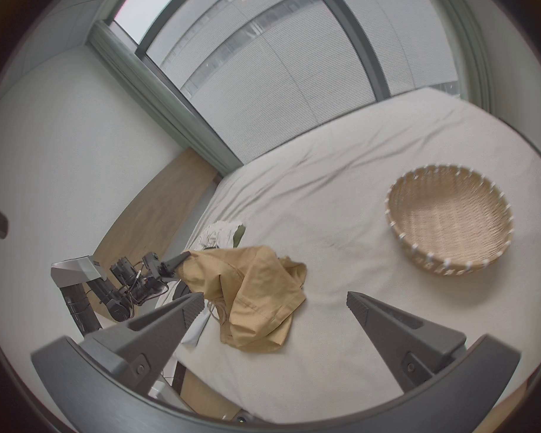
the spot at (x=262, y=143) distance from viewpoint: 132 cm
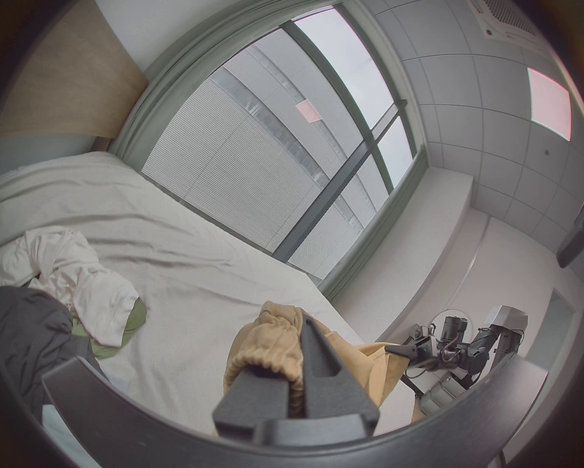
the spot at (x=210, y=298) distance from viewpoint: 44 cm
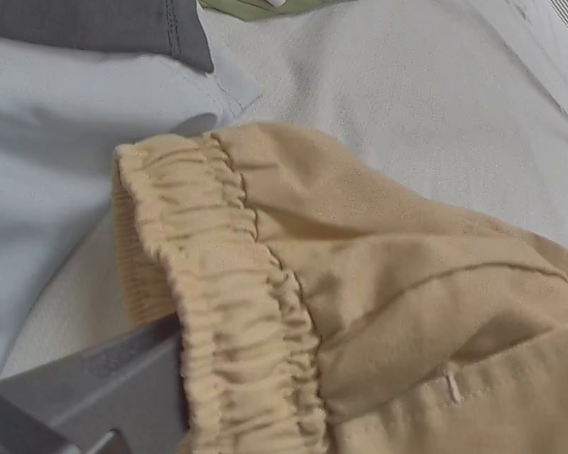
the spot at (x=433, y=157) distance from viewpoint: 24 cm
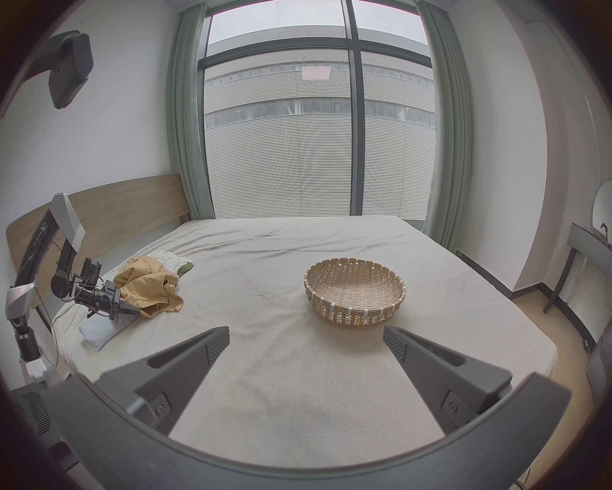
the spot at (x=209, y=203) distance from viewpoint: 139 cm
